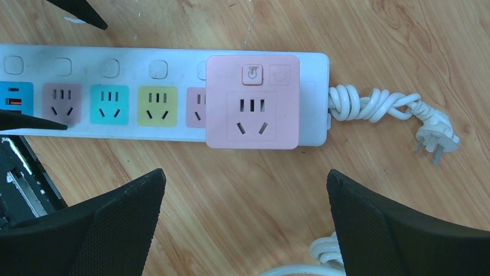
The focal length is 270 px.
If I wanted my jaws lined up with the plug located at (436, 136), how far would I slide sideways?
Right: 0.16 metres.
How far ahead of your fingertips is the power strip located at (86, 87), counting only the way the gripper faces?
0.10 metres.
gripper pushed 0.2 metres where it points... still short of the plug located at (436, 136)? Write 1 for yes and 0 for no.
0
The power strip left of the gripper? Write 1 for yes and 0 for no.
1
